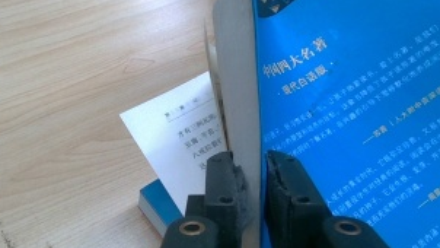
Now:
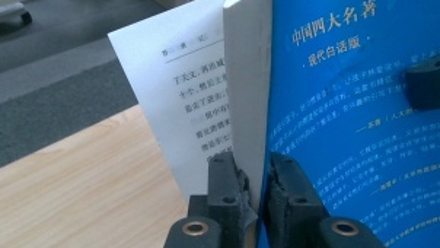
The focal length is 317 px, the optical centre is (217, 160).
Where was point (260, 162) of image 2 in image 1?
moved
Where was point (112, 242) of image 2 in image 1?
[26, 94]
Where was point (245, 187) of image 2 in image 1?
moved
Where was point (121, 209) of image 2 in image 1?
[44, 58]
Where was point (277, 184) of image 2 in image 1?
on the gripper
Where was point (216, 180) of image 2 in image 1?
on the gripper
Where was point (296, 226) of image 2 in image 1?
on the gripper
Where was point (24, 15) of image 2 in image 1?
out of view
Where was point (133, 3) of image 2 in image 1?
out of view
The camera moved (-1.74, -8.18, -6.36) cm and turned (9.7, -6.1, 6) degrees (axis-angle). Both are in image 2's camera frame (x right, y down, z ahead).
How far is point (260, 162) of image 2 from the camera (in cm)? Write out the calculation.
Same point in image 1: it moved, so can't triangulate
Depth ≈ 9.3 cm
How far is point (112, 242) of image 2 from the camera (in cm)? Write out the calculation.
Same point in image 1: (26, 94)
Lens distortion: small
With the camera's turn undone = (26, 94) rotated by (-9.7, 6.1, -6) degrees = (69, 168)
Parallax in y = 168 − 242 = -74 px
Pixels from centre = 168 − 160 = 8 px
Depth = (focal length × move down − pixels from centre × move ahead) ÷ parallax = (317 × (-8.18) − 8 × (-6.36)) ÷ (-74) = (-2593.06 − (-50.88)) ÷ (-74) = -2542.18 ÷ (-74) = 34.4 cm
